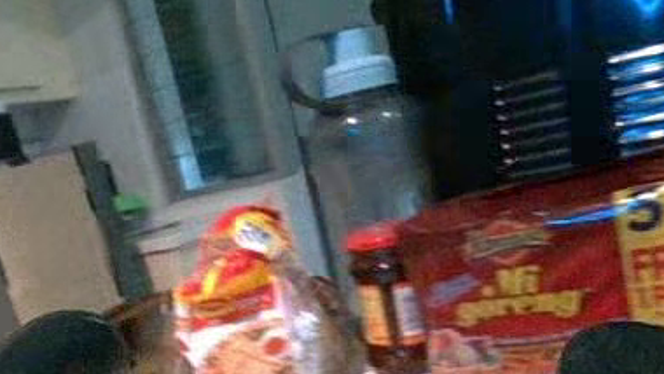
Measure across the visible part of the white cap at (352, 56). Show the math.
True size ≈ 4.8 cm
Edges: (346, 29), (360, 89)
Apparent size = sqrt((360 - 346)^2 + (89 - 29)^2) = 62 px
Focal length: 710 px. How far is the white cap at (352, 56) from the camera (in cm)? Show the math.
Distance = focal length * true size / apparent size = 710 * 4.8 / 62 = 55.0 cm
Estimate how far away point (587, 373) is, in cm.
9.1
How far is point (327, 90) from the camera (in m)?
0.534
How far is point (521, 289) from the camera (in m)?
0.388
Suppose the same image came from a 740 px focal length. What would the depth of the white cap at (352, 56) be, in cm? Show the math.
Distance = focal length * true size / apparent size = 740 * 4.8 / 62 = 57.3 cm
